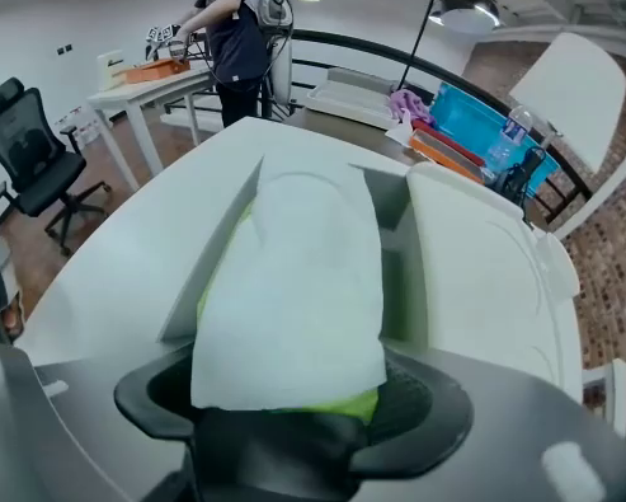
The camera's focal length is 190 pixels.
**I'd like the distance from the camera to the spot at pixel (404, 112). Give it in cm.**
38.7 cm

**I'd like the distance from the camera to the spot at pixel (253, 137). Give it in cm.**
26.5 cm

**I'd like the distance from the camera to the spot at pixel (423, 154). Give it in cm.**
35.6 cm

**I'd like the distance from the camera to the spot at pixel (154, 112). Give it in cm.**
179.9 cm

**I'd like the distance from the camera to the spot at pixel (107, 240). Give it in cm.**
12.8 cm

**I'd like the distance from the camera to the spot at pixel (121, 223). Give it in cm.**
14.3 cm

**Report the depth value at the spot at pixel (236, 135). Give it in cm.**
26.3 cm

